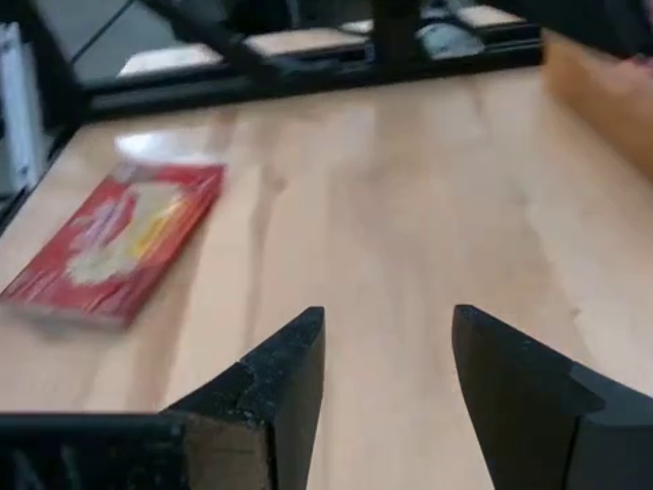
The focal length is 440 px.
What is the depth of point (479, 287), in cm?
26.5
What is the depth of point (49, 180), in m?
0.41
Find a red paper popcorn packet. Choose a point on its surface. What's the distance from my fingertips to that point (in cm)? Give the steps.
Where the fingertips would meet: at (387, 321), depth ≈ 10.9 cm
Red paper popcorn packet: at (90, 276), depth ≈ 29.0 cm
Ahead = object depth - fingertip depth = 29.0 - 10.9 = 18.1 cm
Right of the fingertips ≈ -18.0 cm
Down from the fingertips ≈ 0.2 cm
Total distance = √(ahead² + right² + down²) = √(18.1² + (-18.0)² + 0.2²) = 25.5 cm
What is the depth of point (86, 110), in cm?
46.8
